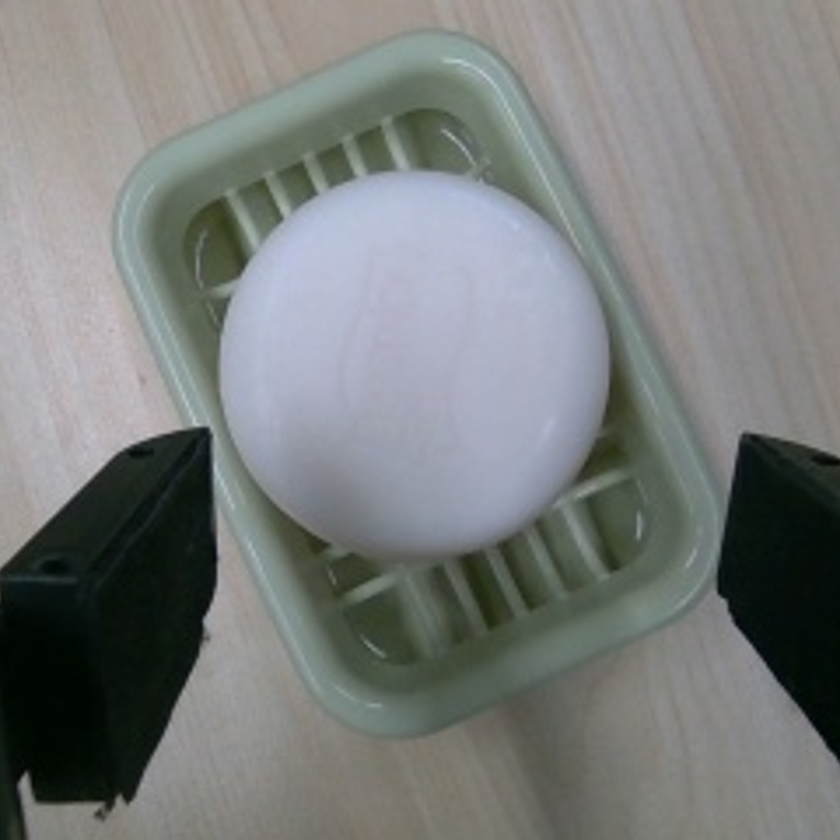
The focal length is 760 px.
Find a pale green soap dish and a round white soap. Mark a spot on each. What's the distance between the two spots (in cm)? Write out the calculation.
Pale green soap dish: pixel (418, 642), depth ≈ 15.2 cm
Round white soap: pixel (414, 341), depth ≈ 11.7 cm
Difference across the image ≈ 5.7 cm
Depth difference = 15.2 − 11.7 = 3.5 cm
Straight-line distance = √(difference across the image² + depth difference²) = √(5.7² + 3.5²) = 6.7 cm
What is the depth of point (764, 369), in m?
0.170
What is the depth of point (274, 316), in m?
0.119
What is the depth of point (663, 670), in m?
0.168
